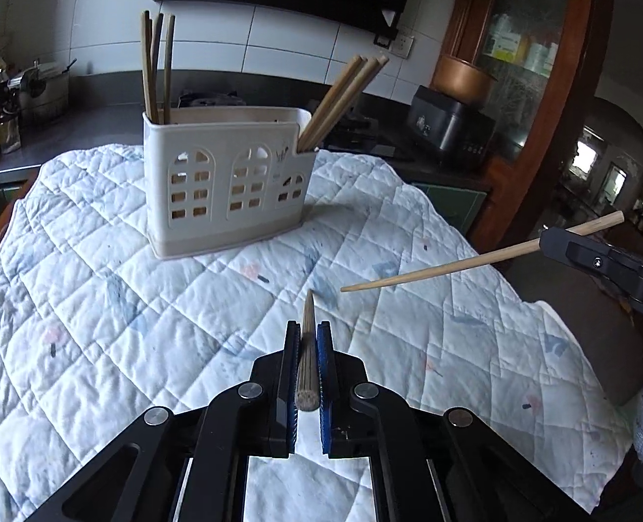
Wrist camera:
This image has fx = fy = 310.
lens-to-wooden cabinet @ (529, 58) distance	789 mm
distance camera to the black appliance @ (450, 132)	899 mm
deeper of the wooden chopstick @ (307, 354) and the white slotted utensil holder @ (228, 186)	The white slotted utensil holder
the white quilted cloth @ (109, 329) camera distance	213 mm
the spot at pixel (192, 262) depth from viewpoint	304 mm
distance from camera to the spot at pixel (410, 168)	841 mm
